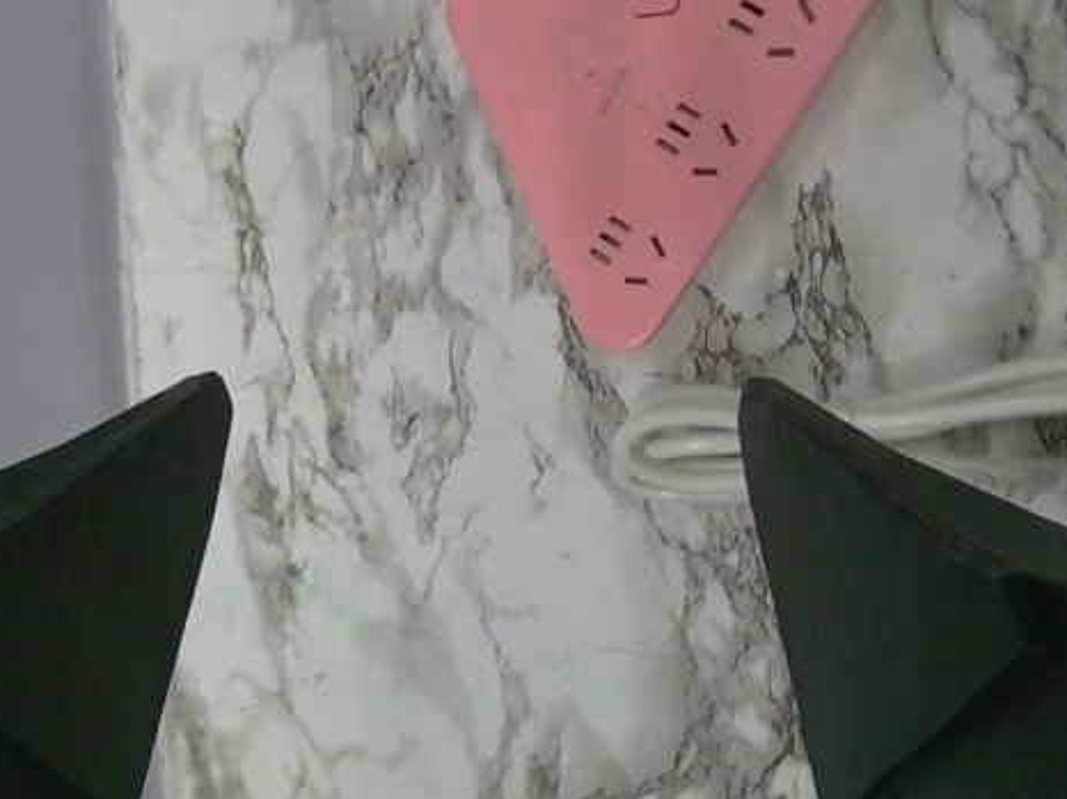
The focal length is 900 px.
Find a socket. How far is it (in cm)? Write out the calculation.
Pixel: (644, 78)
Edge pixels: (515, 176), (856, 28)
Size in the image = √((856 − 515)² + (176 − 28)²) = 372 px
Physical size ≈ 11.3 cm
Depth = focal length × physical size ÷ size in the image = 900 × 11.3 ÷ 372 = 27.3 cm
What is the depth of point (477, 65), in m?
0.295
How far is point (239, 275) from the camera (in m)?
0.413
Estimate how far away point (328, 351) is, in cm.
39.5
